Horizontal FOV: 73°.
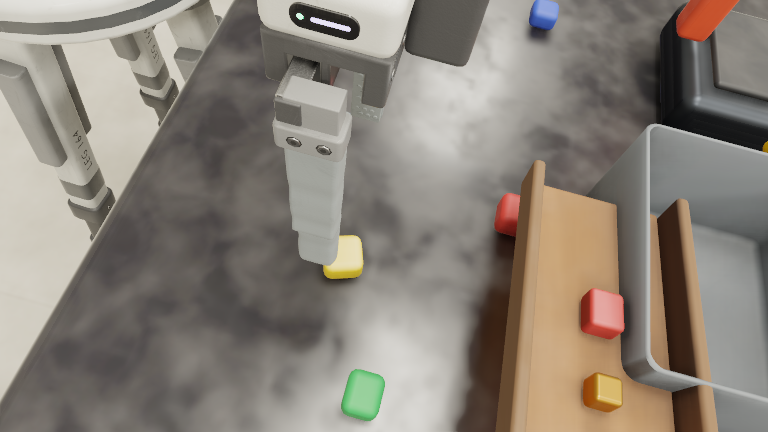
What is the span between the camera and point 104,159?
128.5cm

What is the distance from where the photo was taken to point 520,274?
301mm

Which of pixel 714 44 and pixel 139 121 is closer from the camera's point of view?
pixel 714 44

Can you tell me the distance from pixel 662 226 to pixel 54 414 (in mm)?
405

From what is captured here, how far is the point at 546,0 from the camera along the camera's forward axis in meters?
0.520

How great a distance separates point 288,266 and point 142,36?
0.635 meters

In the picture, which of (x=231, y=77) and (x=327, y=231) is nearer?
(x=327, y=231)

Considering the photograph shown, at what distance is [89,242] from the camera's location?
1.182 m

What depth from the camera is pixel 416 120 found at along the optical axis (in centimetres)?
45.7

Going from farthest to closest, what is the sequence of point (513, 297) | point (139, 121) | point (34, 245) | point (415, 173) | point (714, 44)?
point (139, 121) → point (34, 245) → point (714, 44) → point (415, 173) → point (513, 297)

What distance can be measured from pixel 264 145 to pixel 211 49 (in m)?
0.116

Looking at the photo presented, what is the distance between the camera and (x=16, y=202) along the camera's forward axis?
1.207 metres

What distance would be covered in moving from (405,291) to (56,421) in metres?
0.234

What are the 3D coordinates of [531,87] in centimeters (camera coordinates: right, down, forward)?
(13.8, -12.0, 49.0)

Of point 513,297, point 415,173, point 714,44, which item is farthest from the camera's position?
point 714,44

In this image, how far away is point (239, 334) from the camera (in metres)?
0.354

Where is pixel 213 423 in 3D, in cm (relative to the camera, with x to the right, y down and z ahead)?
(-10.6, 13.0, 32.7)

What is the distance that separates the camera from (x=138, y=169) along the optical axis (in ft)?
1.333

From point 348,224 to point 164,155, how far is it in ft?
0.511

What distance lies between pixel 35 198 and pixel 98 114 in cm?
26.5

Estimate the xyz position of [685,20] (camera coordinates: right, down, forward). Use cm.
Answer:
(25.4, -16.5, 44.2)

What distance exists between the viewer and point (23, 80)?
0.607 meters

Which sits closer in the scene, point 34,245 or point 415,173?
point 415,173
